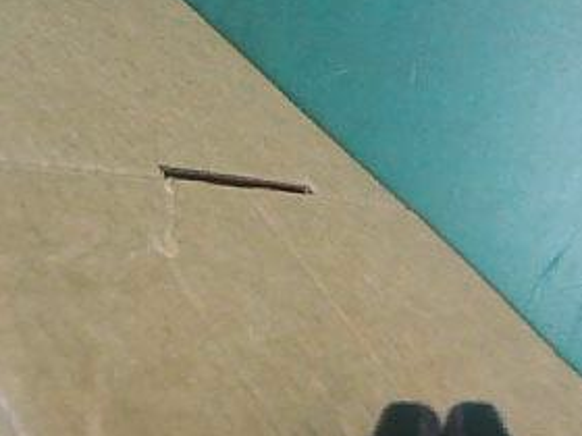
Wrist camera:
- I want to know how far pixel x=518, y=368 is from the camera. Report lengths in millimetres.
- 241 millimetres.
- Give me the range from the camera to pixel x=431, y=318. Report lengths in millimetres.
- 231 millimetres.
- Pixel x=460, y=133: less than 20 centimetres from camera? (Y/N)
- N.
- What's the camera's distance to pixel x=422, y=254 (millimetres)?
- 262 millimetres.
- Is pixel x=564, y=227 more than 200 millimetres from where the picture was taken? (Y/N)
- Y.
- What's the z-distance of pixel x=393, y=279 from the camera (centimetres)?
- 23.6 centimetres.
